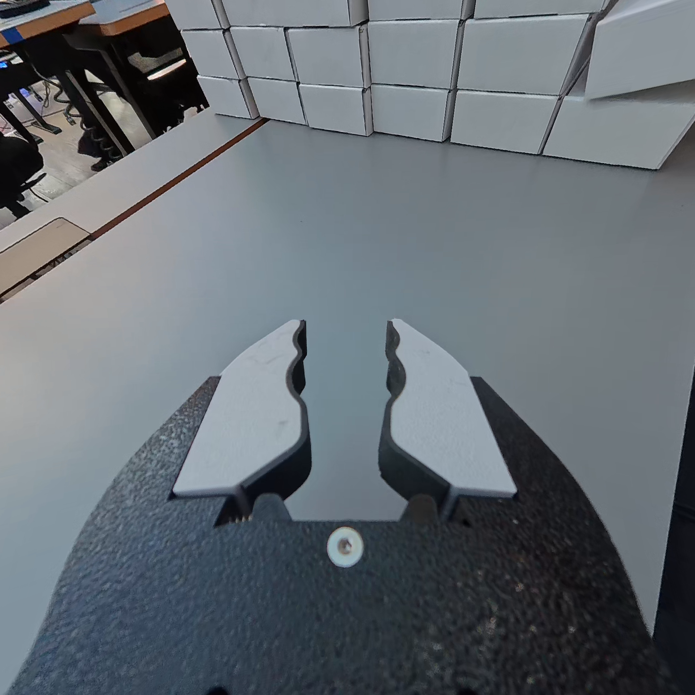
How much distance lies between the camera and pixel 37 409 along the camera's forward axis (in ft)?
0.797

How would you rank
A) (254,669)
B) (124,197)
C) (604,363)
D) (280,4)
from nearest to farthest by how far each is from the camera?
(254,669) → (604,363) → (280,4) → (124,197)

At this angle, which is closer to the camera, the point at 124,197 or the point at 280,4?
the point at 280,4

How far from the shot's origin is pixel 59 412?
23.8 cm

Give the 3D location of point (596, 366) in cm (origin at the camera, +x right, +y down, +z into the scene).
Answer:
(16.9, 1.3, 19.8)

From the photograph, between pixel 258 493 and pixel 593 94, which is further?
pixel 593 94

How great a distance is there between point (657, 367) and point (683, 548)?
110mm

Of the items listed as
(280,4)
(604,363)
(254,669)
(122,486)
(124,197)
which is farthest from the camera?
(124,197)

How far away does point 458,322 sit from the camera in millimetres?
232

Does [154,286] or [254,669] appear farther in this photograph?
[154,286]

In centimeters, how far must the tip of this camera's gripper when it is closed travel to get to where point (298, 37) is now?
43.8

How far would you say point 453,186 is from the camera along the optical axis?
12.85 inches

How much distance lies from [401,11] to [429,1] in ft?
0.101

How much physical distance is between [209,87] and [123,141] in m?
1.575

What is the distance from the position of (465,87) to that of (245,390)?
413 millimetres

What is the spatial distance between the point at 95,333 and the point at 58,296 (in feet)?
0.307

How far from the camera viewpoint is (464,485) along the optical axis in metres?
0.062

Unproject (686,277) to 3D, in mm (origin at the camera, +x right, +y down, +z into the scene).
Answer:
(261, -54, 224)

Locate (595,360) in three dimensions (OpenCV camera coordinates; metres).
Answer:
(0.170, 0.009, 0.200)

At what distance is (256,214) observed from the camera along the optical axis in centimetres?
35.1

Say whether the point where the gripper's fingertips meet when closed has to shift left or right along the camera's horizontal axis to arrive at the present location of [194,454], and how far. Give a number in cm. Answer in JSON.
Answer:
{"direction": "left", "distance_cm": 3.5}

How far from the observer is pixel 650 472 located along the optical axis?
0.531 ft

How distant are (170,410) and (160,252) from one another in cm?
20.9

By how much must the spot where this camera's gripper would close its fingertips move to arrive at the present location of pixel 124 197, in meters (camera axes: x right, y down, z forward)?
(-0.320, -0.205, 0.277)

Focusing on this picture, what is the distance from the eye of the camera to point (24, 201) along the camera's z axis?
6.918ft

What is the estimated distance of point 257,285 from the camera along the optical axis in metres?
0.286

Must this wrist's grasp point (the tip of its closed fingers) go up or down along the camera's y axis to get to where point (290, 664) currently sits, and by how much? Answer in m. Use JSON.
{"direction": "down", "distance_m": 0.052}
